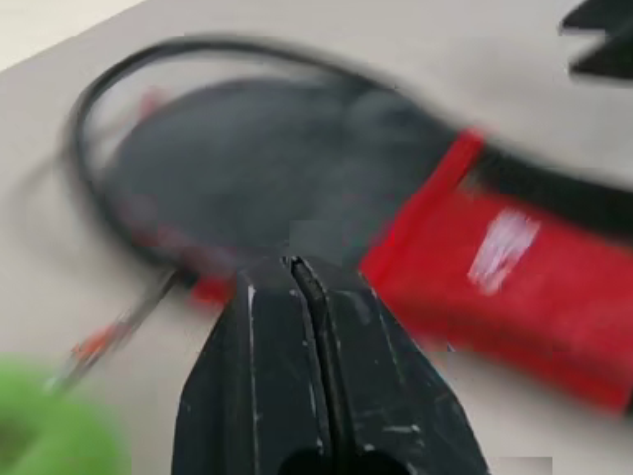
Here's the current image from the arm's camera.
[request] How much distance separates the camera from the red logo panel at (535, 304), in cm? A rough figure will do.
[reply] 23cm
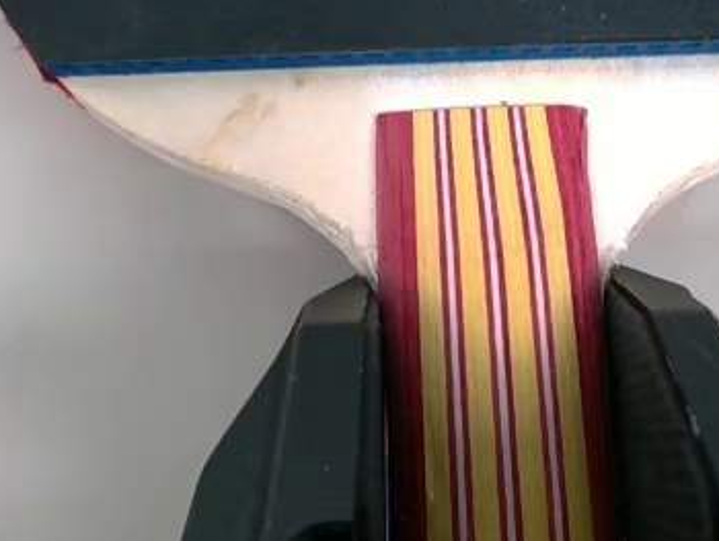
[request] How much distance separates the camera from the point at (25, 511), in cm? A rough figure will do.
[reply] 11cm
